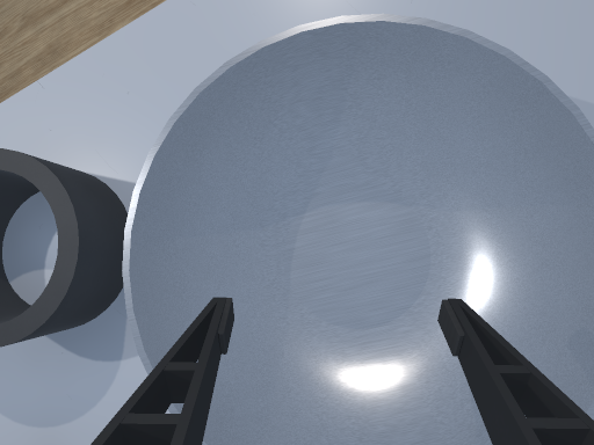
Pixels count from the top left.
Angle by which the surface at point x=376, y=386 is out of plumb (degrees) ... 55
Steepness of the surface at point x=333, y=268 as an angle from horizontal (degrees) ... 0
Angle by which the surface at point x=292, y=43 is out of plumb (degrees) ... 7
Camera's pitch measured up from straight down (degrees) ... 9
